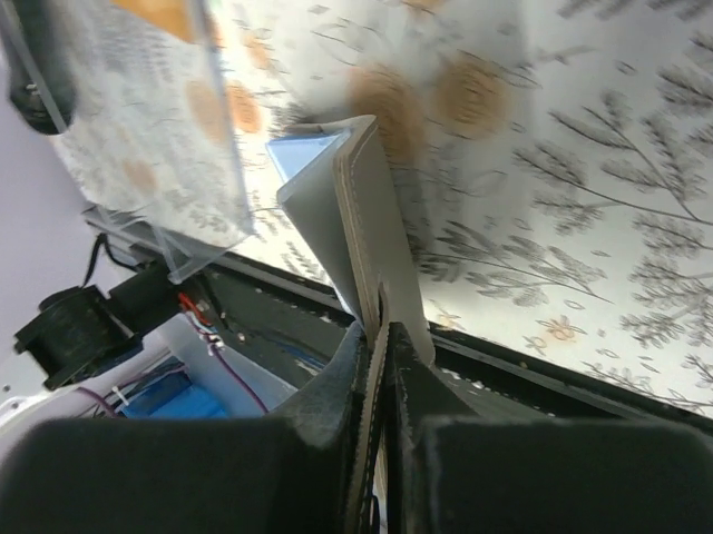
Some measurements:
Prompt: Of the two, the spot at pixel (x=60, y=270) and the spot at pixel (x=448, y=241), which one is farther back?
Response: The spot at pixel (x=60, y=270)

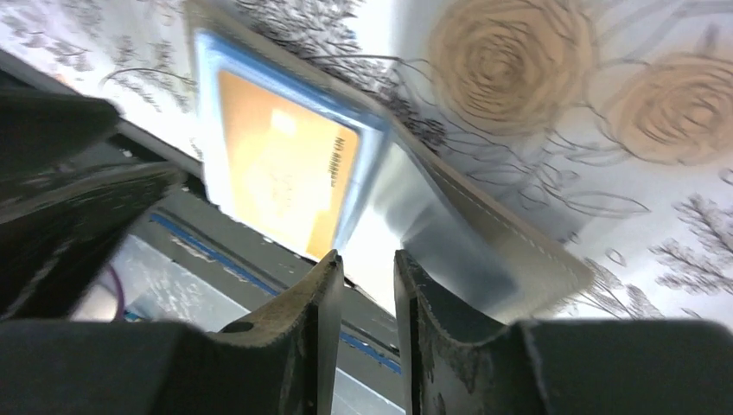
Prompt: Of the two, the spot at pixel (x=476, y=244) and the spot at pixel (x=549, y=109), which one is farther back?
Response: The spot at pixel (x=476, y=244)

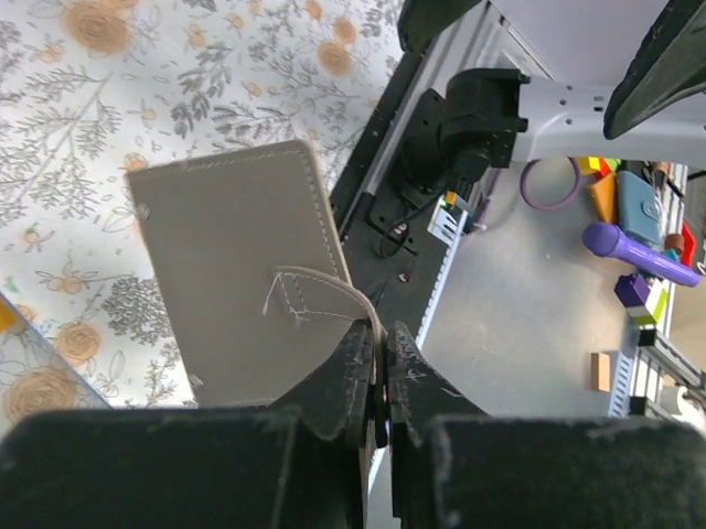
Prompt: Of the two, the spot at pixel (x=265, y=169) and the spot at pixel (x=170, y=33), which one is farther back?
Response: The spot at pixel (x=170, y=33)

